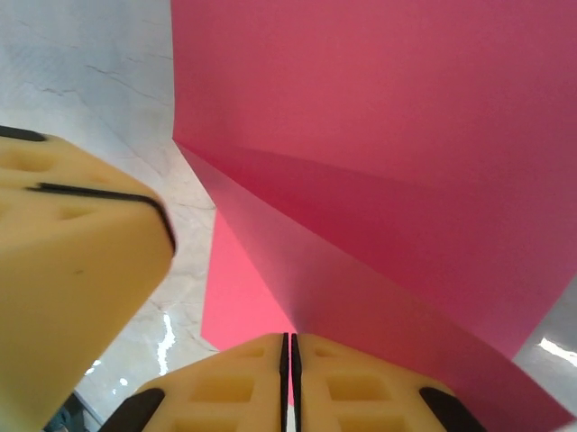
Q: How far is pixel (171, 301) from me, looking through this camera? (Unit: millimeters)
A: 158 mm
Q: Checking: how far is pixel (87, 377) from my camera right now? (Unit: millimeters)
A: 251 mm
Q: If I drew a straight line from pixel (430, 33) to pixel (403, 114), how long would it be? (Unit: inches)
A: 0.7 in
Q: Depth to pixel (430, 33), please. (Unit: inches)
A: 2.8 in
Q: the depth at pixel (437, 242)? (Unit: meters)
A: 0.081 m
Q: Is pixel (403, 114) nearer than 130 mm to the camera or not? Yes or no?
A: yes
